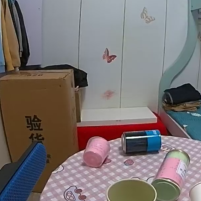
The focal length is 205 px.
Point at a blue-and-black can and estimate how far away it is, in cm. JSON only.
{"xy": [142, 142], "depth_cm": 57.3}
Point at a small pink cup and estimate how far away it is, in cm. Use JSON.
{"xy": [96, 152], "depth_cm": 50.7}
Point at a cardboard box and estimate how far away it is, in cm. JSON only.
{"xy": [39, 117], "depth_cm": 110.8}
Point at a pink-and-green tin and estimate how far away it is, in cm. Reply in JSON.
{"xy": [171, 175], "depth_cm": 38.7}
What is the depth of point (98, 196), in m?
0.403
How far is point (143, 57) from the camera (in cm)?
189.0
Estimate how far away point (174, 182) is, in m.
0.372
